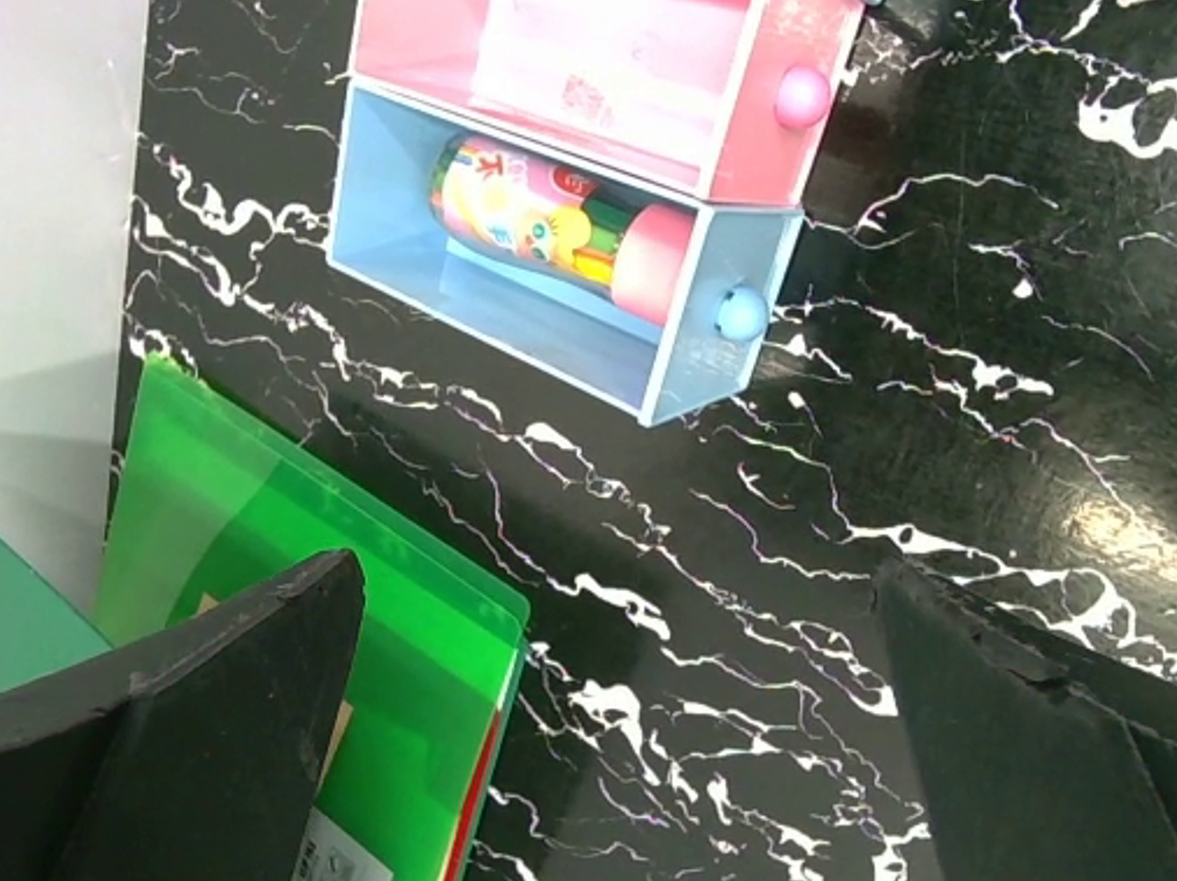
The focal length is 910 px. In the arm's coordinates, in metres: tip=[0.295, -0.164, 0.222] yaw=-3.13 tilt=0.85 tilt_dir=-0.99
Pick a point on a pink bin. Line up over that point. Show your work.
Pink bin: pixel (668, 49)
Where the gripper would land: (931, 419)
Offset right in the picture ≈ -0.107 m
Offset up in the picture ≈ 0.137 m
Picture right, in the arm's axes = (cos(yaw), sin(yaw)) = (cos(-3.13), sin(-3.13)) = (-1.000, -0.012)
Picture up, in the arm's axes = (-sin(yaw), cos(yaw)) = (0.012, -1.000)
Move = offset right × picture right + offset up × picture up = -0.107 × (-1.000, -0.012) + 0.137 × (0.012, -1.000) = (0.109, -0.136) m
Target = tip + move = (0.295, -0.164) + (0.109, -0.136) = (0.404, -0.300) m
Distance to move = √(0.109² + (-0.136)²) = 0.174 m
Lined up before the move (within 0.02 m)? 0.174 ≥ 0.02, so no
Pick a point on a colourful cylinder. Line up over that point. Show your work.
Colourful cylinder: pixel (515, 205)
Where the gripper would land: (931, 419)
Offset right in the picture ≈ -0.152 m
Offset up in the picture ≈ 0.077 m
Picture right, in the arm's axes = (cos(yaw), sin(yaw)) = (cos(-3.13), sin(-3.13)) = (-1.000, -0.012)
Picture up, in the arm's axes = (-sin(yaw), cos(yaw)) = (0.012, -1.000)
Move = offset right × picture right + offset up × picture up = -0.152 × (-1.000, -0.012) + 0.077 × (0.012, -1.000) = (0.153, -0.075) m
Target = tip + move = (0.295, -0.164) + (0.153, -0.075) = (0.448, -0.239) m
Distance to move = √(0.153² + (-0.075)²) = 0.170 m
Lined up before the move (within 0.02 m)? 0.170 ≥ 0.02, so no
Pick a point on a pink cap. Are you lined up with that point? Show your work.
Pink cap: pixel (659, 235)
Where the gripper would land: (931, 419)
Offset right in the picture ≈ -0.088 m
Offset up in the picture ≈ 0.064 m
Picture right, in the arm's axes = (cos(yaw), sin(yaw)) = (cos(-3.13), sin(-3.13)) = (-1.000, -0.012)
Picture up, in the arm's axes = (-sin(yaw), cos(yaw)) = (0.012, -1.000)
Move = offset right × picture right + offset up × picture up = -0.088 × (-1.000, -0.012) + 0.064 × (0.012, -1.000) = (0.089, -0.063) m
Target = tip + move = (0.295, -0.164) + (0.089, -0.063) = (0.384, -0.227) m
Distance to move = √(0.089² + (-0.063)²) = 0.109 m
Lined up (within 0.02 m)? 0.109 ≥ 0.02, so no
